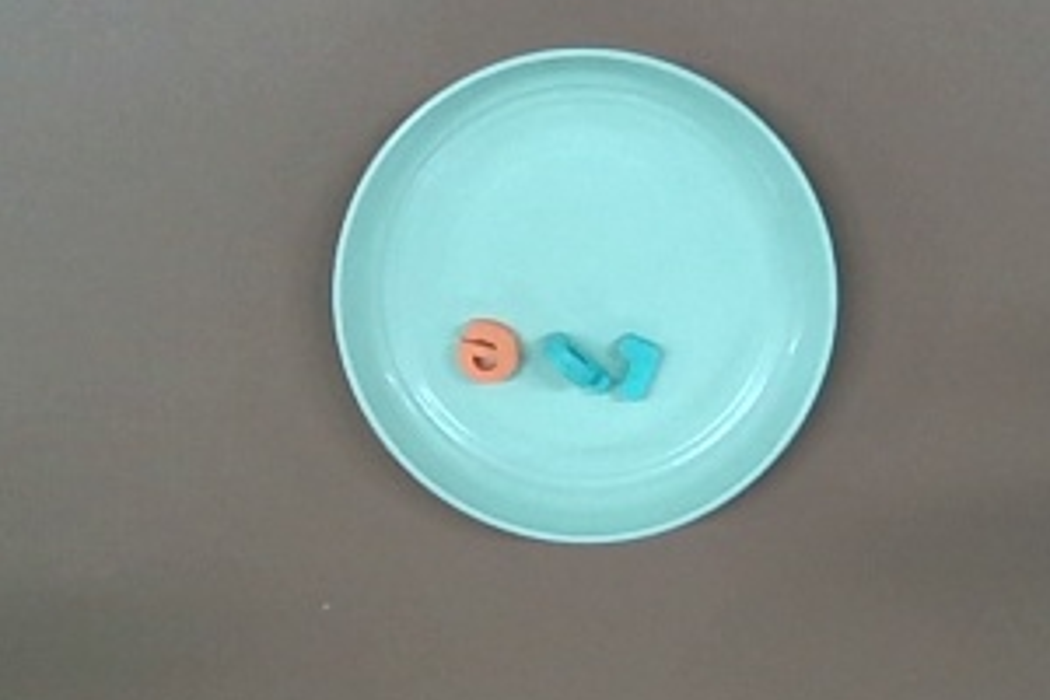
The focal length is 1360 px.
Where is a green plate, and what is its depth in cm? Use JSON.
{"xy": [579, 187], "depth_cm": 54.6}
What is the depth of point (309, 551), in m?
0.581
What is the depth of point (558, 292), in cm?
55.4
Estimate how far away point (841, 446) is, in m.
0.567
